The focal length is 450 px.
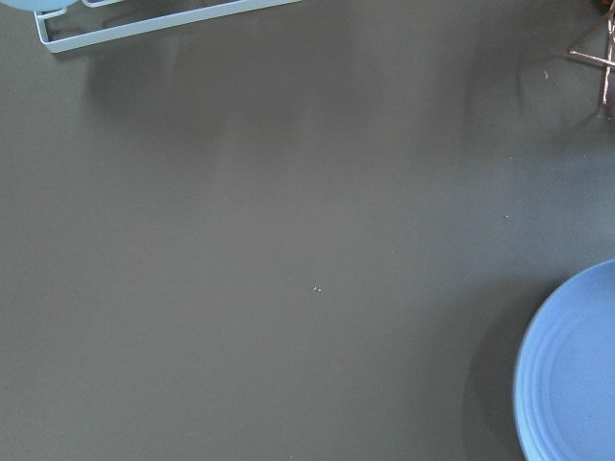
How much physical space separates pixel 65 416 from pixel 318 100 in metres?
0.321

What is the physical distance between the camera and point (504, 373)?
1.204 feet

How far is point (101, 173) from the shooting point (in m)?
0.362

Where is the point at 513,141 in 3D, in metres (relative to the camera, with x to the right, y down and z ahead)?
(0.180, -0.080, 0.392)

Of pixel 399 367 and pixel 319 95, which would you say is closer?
pixel 399 367

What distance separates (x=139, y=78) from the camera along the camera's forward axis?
374 mm

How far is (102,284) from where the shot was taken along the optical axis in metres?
0.352

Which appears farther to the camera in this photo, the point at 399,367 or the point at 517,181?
the point at 517,181

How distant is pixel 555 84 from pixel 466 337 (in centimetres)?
24.1

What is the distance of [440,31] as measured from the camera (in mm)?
400

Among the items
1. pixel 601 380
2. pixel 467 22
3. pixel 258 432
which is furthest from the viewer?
pixel 467 22

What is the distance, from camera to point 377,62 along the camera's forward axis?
39.2 centimetres

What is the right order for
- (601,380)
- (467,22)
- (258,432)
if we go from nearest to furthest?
(258,432) < (601,380) < (467,22)

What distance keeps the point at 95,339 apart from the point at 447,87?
1.178 ft

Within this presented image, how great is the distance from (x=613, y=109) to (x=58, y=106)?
48.4 cm

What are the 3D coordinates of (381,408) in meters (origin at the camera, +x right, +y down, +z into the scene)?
(0.059, 0.140, 0.356)

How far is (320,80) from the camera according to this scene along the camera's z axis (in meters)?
0.386

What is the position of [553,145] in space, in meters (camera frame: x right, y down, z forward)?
(0.217, -0.078, 0.394)

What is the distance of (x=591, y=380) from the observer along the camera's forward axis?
369 millimetres

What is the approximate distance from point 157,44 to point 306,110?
138 millimetres

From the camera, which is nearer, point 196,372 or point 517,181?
point 196,372

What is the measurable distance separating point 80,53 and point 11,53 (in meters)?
0.056

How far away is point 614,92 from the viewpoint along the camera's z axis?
0.405 m
